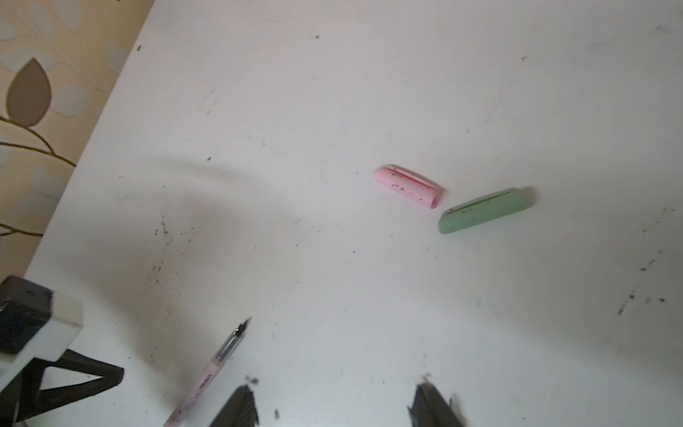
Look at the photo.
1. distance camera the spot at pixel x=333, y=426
24.2 cm or so.
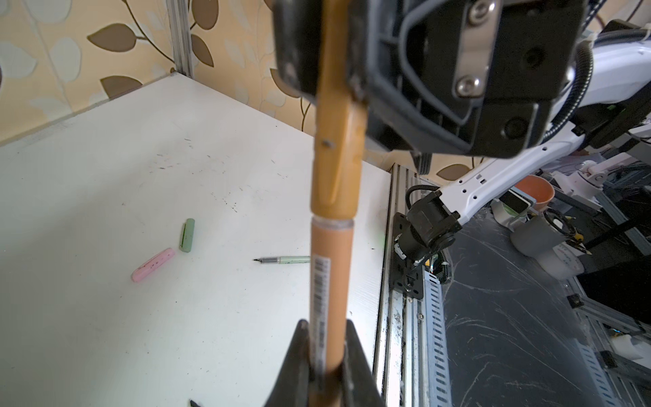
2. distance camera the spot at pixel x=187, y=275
35.1 cm or so.
